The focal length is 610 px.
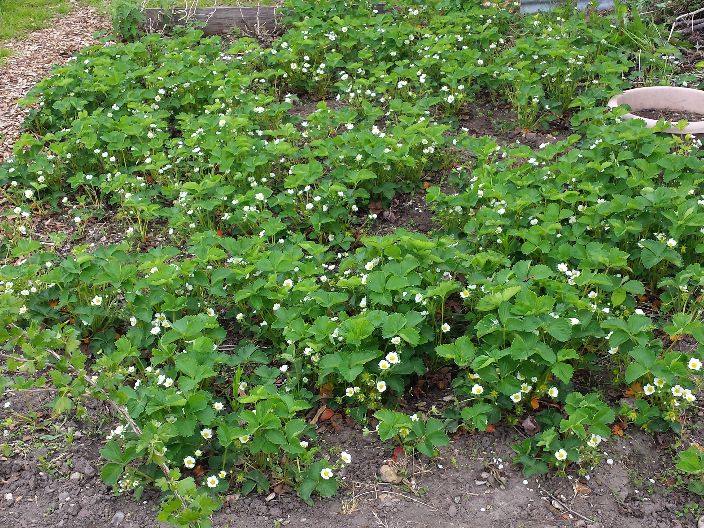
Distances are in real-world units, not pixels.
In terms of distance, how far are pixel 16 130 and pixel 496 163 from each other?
13.2 feet

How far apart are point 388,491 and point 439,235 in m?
1.67

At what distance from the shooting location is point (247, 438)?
2439mm

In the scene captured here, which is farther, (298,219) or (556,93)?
(556,93)

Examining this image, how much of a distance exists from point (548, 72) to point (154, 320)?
3.53m

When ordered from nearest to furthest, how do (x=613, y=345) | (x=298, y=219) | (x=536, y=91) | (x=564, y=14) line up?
(x=613, y=345) < (x=298, y=219) < (x=536, y=91) < (x=564, y=14)

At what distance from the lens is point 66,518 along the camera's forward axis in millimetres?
2407

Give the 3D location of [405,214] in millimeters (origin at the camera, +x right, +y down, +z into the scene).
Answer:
(361, -332, 4125)

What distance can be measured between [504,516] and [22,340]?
217 cm

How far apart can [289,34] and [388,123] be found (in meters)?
1.98

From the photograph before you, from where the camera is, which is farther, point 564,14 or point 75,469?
point 564,14

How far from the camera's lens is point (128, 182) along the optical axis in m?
4.29

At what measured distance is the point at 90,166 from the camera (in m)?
4.60

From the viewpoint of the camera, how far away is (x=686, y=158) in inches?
141

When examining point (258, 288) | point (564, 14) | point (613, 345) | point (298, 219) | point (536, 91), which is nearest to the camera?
point (613, 345)

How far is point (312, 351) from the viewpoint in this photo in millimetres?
2789

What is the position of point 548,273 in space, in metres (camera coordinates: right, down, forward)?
(0.89, 0.04, 2.78)

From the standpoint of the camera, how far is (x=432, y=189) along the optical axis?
3696 mm

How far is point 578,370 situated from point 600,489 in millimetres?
581

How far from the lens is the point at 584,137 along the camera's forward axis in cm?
462

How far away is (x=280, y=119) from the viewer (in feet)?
15.9

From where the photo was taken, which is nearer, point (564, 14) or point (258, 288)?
point (258, 288)

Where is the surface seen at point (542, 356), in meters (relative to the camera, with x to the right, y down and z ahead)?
(0.77, 0.37, 2.47)
